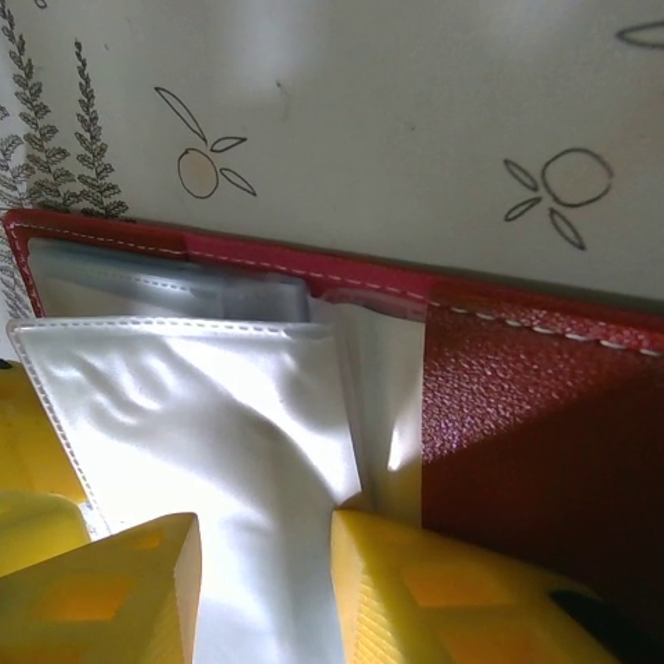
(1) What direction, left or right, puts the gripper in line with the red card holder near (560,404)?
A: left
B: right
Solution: B
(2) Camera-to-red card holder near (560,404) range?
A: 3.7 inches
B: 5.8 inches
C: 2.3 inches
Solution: C
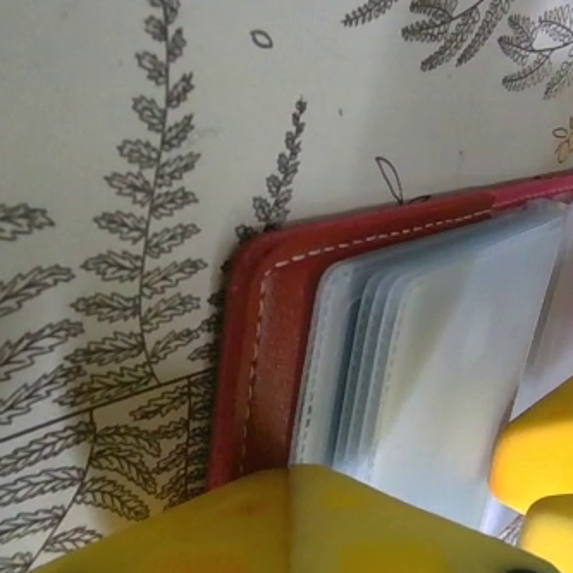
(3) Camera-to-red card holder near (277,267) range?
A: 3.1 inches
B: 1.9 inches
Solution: A
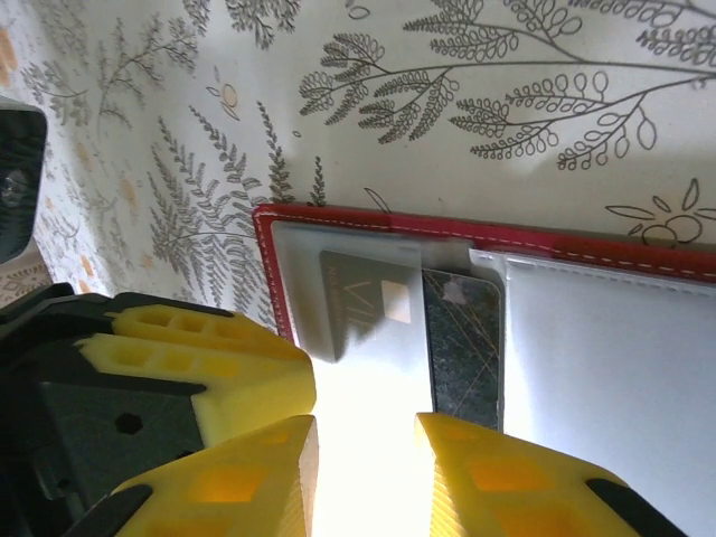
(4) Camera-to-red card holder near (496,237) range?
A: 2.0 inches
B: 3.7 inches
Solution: B
